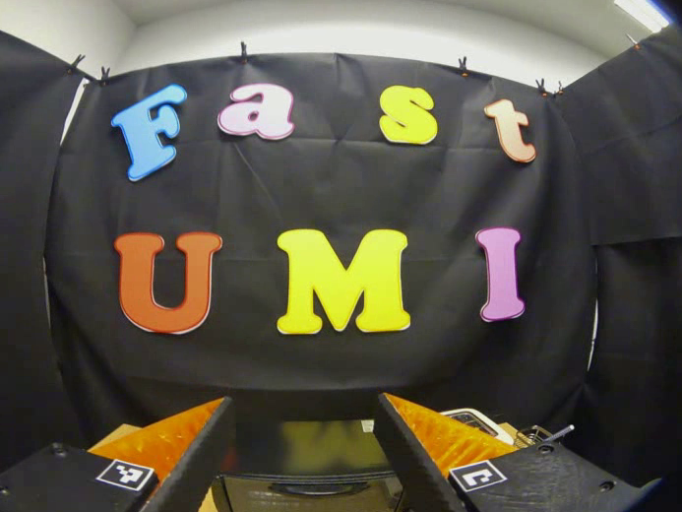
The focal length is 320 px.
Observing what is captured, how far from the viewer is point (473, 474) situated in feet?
0.20

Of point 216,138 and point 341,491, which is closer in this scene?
point 341,491

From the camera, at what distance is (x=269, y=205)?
2.589ft

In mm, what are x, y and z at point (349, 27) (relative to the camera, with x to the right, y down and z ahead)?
(63, -990, 896)

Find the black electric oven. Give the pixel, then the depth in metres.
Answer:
(307,483), 0.306 metres

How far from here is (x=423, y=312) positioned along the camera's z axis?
782mm

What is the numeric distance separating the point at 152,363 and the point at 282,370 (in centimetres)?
33.6

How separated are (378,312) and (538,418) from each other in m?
0.75

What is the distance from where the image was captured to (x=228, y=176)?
77.7 cm

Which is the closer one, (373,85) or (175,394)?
(175,394)

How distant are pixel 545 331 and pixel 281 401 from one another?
2.598ft

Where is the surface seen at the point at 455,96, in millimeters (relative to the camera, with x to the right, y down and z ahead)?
(391, -597, 874)

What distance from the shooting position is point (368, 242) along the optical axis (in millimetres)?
807

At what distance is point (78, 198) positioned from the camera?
0.63 meters

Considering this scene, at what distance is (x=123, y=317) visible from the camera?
646 millimetres

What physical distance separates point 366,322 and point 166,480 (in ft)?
2.35

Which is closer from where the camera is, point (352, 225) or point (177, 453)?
point (177, 453)

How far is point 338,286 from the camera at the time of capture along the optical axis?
769 millimetres
